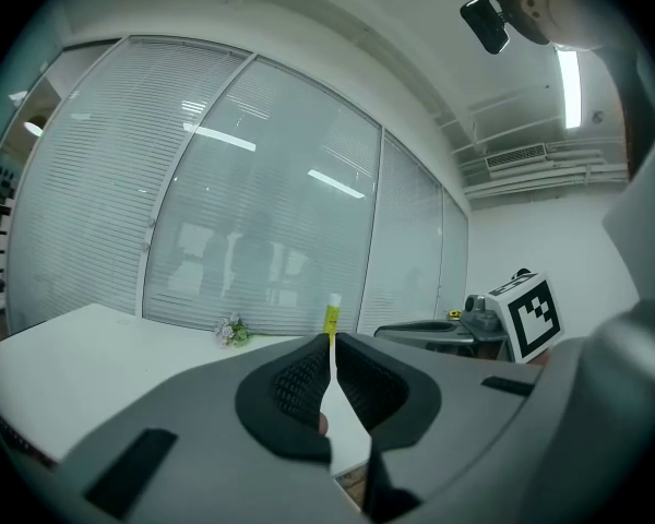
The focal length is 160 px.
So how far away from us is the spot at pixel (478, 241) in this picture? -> About 2.047 m.
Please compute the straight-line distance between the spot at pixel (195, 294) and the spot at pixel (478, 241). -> About 3.290 m.
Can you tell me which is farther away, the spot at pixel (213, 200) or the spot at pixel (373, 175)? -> The spot at pixel (373, 175).
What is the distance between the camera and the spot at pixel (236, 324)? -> About 0.553 m.
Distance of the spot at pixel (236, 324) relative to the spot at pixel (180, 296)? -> About 0.257 m.
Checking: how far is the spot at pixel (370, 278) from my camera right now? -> About 1.006 m.
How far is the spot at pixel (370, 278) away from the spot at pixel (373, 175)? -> About 0.704 m.
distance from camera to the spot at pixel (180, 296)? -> About 0.515 m.
